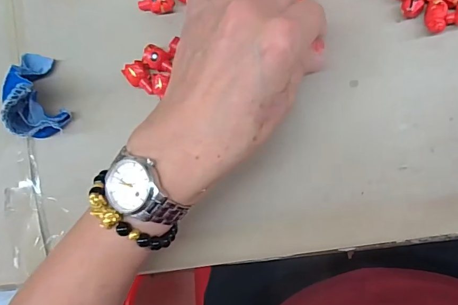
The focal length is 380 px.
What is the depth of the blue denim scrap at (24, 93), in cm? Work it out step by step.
Endpoints: (36, 54), (36, 138)
Physical size ≈ 6.2 cm
Size in pixels = 138 - 54 = 84 px
Distance from the camera = focal length * physical size / size in pixels = 380 * 6.2 / 84 = 28.0 cm
